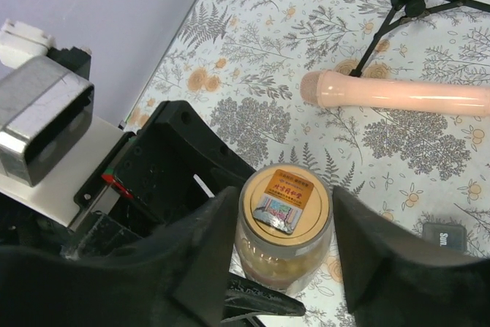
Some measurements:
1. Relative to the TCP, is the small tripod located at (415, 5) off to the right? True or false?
true
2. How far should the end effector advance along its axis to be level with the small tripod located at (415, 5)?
265 mm from the fingertips.
